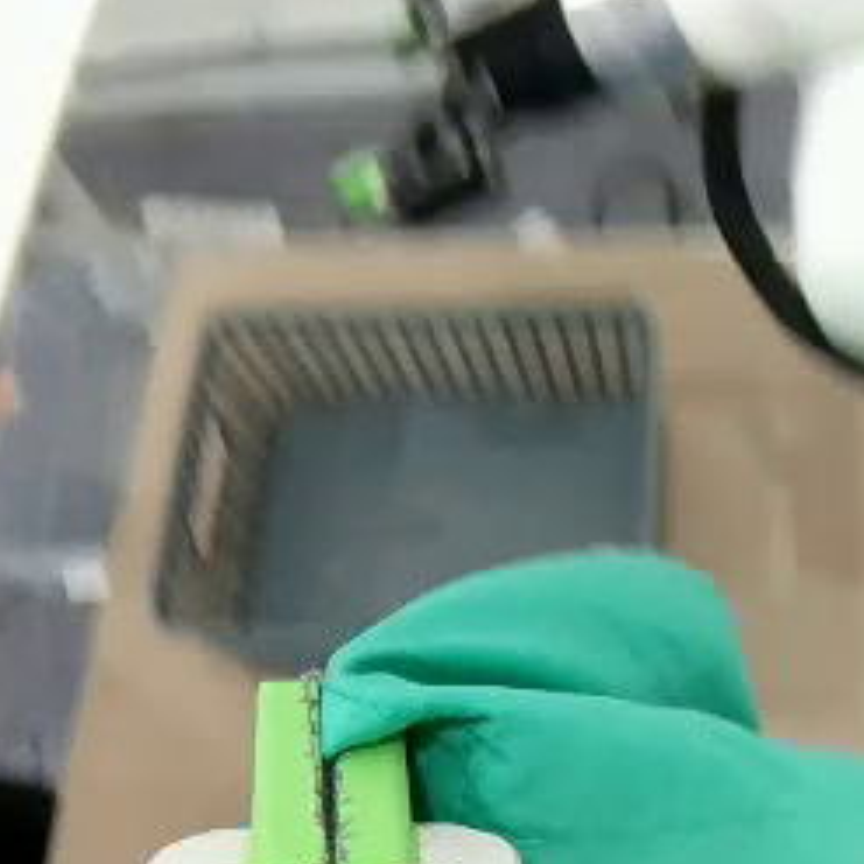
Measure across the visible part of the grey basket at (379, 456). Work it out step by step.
True span ≈ 32.2 cm
Opposite edges: (173, 495), (656, 481)
Apparent span = √((656 − 173)² + (495 − 481)²) = 483 px
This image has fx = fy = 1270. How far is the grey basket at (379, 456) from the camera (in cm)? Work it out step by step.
Depth = focal length × true span / apparent span = 1270 × 32.2 / 483 = 84.7 cm
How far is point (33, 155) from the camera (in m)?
1.13
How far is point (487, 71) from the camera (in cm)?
52.3
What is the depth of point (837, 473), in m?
0.81
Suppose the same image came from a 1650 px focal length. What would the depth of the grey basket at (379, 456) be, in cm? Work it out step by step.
Depth = focal length × true span / apparent span = 1650 × 32.2 / 483 = 110.0 cm
